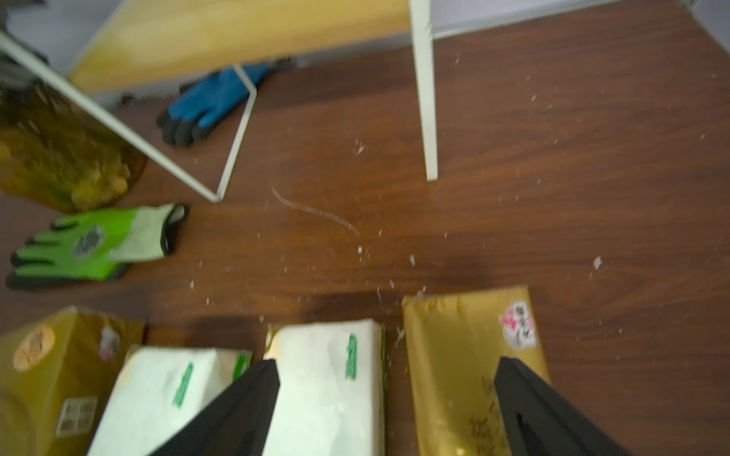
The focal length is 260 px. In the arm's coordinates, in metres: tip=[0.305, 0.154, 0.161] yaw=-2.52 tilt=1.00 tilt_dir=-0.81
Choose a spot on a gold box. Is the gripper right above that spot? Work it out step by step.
Gold box: pixel (454, 355)
Going straight down, the gripper lands at: (408, 381)
Offset right in the image ~ 0.029 m
Offset up in the image ~ 0.013 m
Image right, in the arm's axes = (cos(yaw), sin(yaw)) = (cos(-2.52), sin(-2.52)) = (-0.813, -0.582)
Image up, in the arm's axes = (-sin(yaw), cos(yaw)) = (0.582, -0.813)
Move = offset right * image right + offset up * image up = 0.029 * (-0.813, -0.582) + 0.013 * (0.582, -0.813) = (-0.016, -0.027) m
Target = tip + move = (0.305, 0.154) + (-0.016, -0.027) = (0.289, 0.127) m
Length of the move = sqrt((-0.016)**2 + (-0.027)**2) = 0.031 m
Lined up (within 0.02 m)? 0.031 >= 0.02, so no
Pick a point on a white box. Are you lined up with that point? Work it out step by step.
White box: pixel (327, 375)
Going straight down, the gripper lands at: (408, 381)
Offset right in the image ~ -0.057 m
Offset up in the image ~ 0.003 m
Image right, in the arm's axes = (cos(yaw), sin(yaw)) = (cos(-2.52), sin(-2.52)) = (-0.813, -0.582)
Image up, in the arm's axes = (-sin(yaw), cos(yaw)) = (0.582, -0.813)
Move = offset right * image right + offset up * image up = -0.057 * (-0.813, -0.582) + 0.003 * (0.582, -0.813) = (0.048, 0.031) m
Target = tip + move = (0.305, 0.154) + (0.048, 0.031) = (0.353, 0.185) m
Length of the move = sqrt(0.048**2 + 0.031**2) = 0.057 m
Lined up (within 0.02 m)? 0.057 >= 0.02, so no
